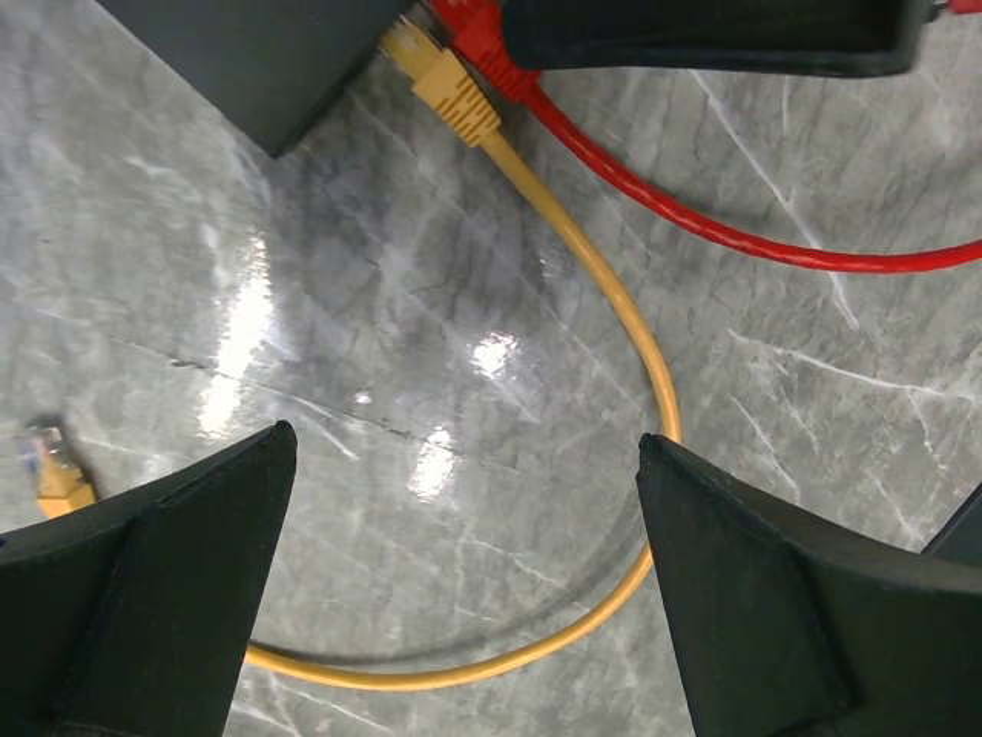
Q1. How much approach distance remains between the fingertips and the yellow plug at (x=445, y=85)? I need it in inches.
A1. 2.7

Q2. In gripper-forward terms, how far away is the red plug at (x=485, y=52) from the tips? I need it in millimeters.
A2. 73

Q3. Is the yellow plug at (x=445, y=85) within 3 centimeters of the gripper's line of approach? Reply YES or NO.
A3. NO.

